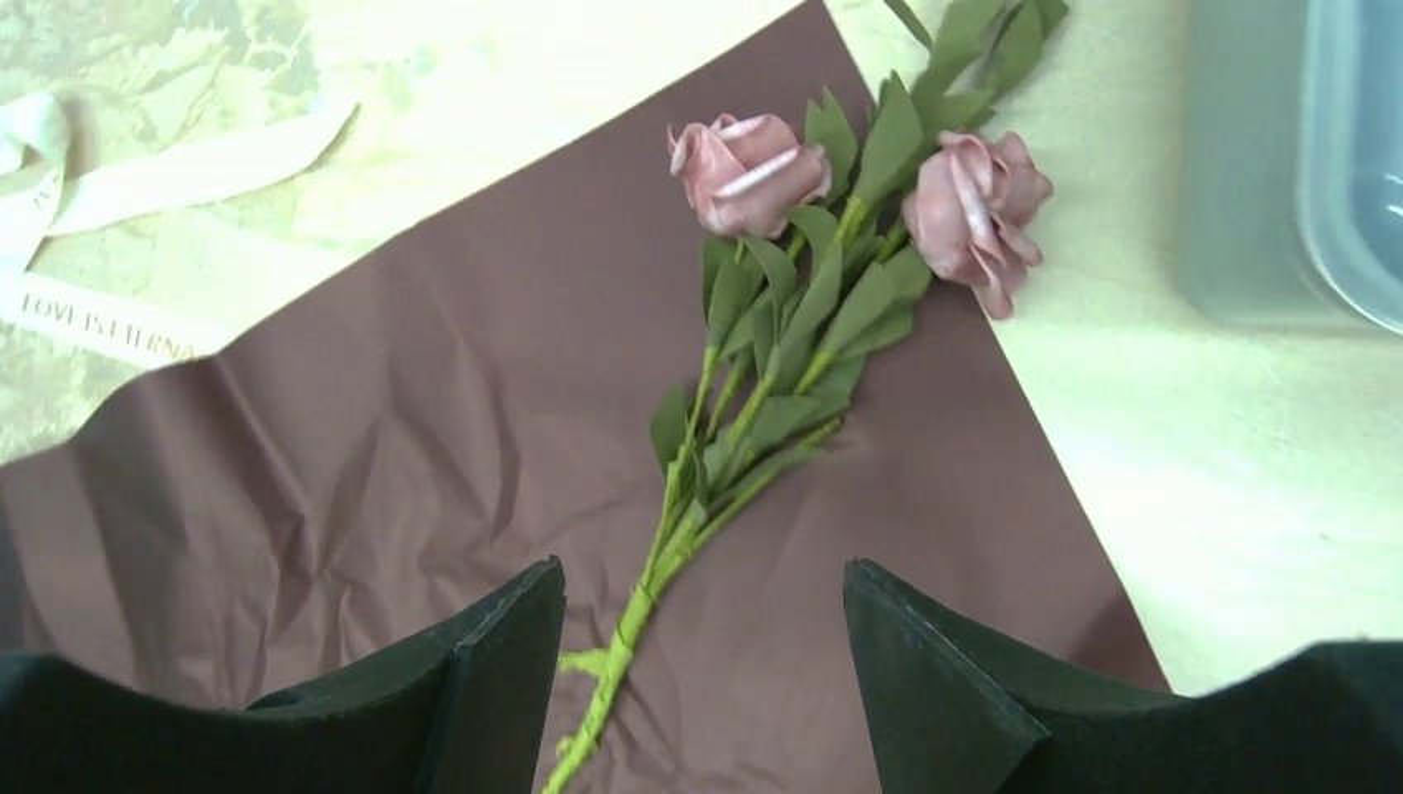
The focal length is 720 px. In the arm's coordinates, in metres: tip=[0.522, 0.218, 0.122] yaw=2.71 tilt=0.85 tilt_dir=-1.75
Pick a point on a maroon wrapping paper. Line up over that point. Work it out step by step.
Maroon wrapping paper: at (318, 480)
Spot straight below the gripper: (786, 532)
Error right in the image ≈ -0.189 m
Error up in the image ≈ 0.018 m
Image right, in the arm's axes = (cos(yaw), sin(yaw)) = (cos(2.71), sin(2.71)) = (-0.908, 0.418)
Image up, in the arm's axes = (-sin(yaw), cos(yaw)) = (-0.418, -0.908)
Move = error right × image right + error up × image up = -0.189 × (-0.908, 0.418) + 0.018 × (-0.418, -0.908) = (0.164, -0.095) m
New position = tip + move = (0.522, 0.218) + (0.164, -0.095) = (0.686, 0.123) m
Distance to move = √(0.164² + (-0.095)²) = 0.190 m
Lined up before the move (within 0.02 m)? 0.190 ≥ 0.02, so no
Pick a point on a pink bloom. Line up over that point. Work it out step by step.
Pink bloom: at (976, 199)
Spot straight below the gripper: (786, 532)
Error right in the image ≈ 0.061 m
Error up in the image ≈ 0.093 m
Image right, in the arm's axes = (cos(yaw), sin(yaw)) = (cos(2.71), sin(2.71)) = (-0.908, 0.418)
Image up, in the arm's axes = (-sin(yaw), cos(yaw)) = (-0.418, -0.908)
Move = error right × image right + error up × image up = 0.061 × (-0.908, 0.418) + 0.093 × (-0.418, -0.908) = (-0.094, -0.059) m
New position = tip + move = (0.522, 0.218) + (-0.094, -0.059) = (0.428, 0.159) m
Distance to move = √((-0.094)² + (-0.059)²) = 0.111 m
Lined up before the move (within 0.02 m)? 0.111 ≥ 0.02, so no
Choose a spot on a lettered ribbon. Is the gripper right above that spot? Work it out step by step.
Lettered ribbon: at (202, 172)
Spot straight below the gripper: (786, 532)
Error right in the image ≈ -0.251 m
Error up in the image ≈ 0.151 m
Image right, in the arm's axes = (cos(yaw), sin(yaw)) = (cos(2.71), sin(2.71)) = (-0.908, 0.418)
Image up, in the arm's axes = (-sin(yaw), cos(yaw)) = (-0.418, -0.908)
Move = error right × image right + error up × image up = -0.251 × (-0.908, 0.418) + 0.151 × (-0.418, -0.908) = (0.165, -0.242) m
New position = tip + move = (0.522, 0.218) + (0.165, -0.242) = (0.687, -0.024) m
Distance to move = √(0.165² + (-0.242)²) = 0.293 m
Lined up (within 0.02 m)? 0.293 ≥ 0.02, so no
